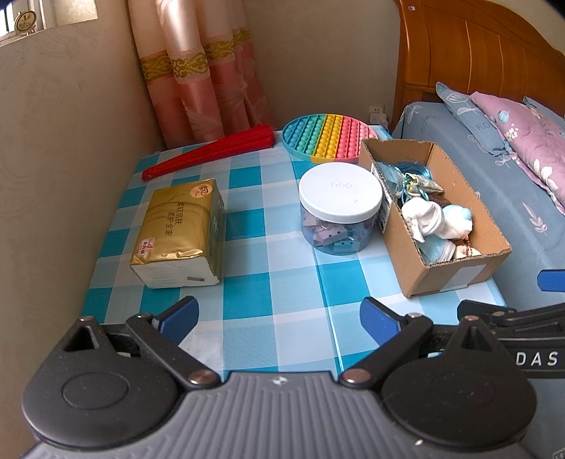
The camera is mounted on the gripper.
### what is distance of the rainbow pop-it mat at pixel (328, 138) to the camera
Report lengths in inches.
Approximately 19.1 in.

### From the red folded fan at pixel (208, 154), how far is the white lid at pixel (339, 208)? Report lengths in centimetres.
My estimate is 31.7 cm.

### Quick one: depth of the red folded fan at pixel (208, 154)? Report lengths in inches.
Estimated at 19.0 in.

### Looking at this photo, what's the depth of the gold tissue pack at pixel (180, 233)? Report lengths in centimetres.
About 28.1 cm.

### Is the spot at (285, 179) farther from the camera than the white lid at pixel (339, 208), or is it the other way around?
Probably the spot at (285, 179).

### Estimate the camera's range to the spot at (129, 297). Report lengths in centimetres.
I'd estimate 30.2 cm.

